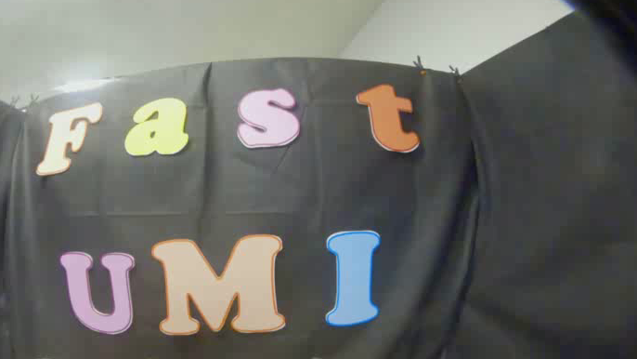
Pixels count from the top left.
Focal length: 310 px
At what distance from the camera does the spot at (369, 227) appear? About 92.1cm
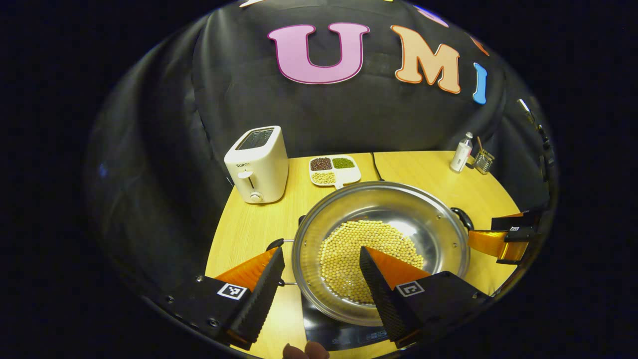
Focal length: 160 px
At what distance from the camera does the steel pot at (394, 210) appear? About 28.1cm
